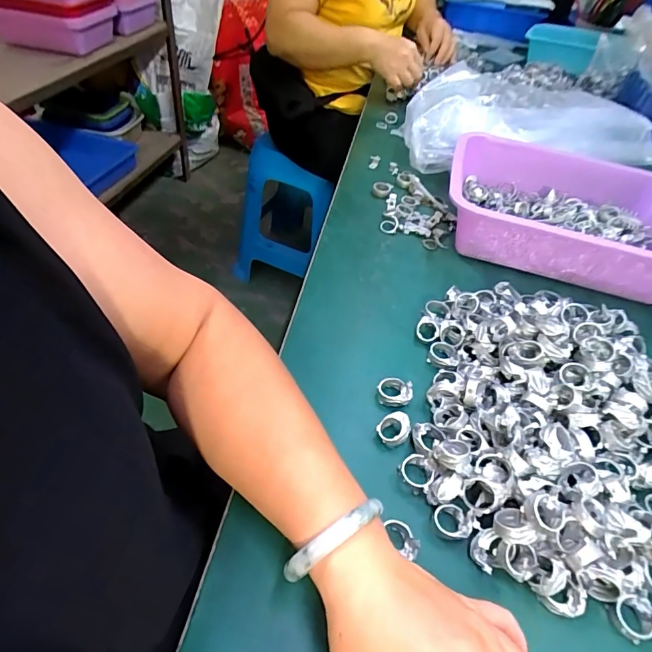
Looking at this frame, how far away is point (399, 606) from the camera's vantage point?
0.214 metres

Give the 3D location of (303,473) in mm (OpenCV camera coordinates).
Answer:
(-14, 89, 259)

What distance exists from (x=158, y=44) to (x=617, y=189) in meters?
1.567

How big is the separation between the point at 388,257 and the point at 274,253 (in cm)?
92.4

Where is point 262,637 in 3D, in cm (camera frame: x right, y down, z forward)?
(-3.7, 18.0, 24.8)

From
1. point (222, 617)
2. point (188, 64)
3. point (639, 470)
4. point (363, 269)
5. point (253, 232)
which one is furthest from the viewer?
point (188, 64)

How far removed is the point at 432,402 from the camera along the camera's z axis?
0.375 metres

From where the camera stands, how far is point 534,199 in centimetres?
61.6

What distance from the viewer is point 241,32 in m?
1.610

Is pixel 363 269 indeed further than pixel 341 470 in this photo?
Yes

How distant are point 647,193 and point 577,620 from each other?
1.829 feet

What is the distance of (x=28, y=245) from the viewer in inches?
7.19

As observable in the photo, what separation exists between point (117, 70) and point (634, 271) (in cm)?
180.7

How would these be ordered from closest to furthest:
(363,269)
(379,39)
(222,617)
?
(222,617) < (363,269) < (379,39)

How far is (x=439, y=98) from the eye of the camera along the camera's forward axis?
67.9cm

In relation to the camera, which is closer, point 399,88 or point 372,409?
point 372,409

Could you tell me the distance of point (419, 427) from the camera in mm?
344

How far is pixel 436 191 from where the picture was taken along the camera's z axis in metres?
0.622

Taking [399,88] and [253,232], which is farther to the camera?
[253,232]

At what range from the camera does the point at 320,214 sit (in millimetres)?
1206

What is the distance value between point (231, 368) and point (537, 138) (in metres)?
0.586

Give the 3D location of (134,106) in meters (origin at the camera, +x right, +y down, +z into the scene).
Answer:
(-0.742, -0.850, 1.660)

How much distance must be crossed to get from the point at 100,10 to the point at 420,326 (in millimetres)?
1326
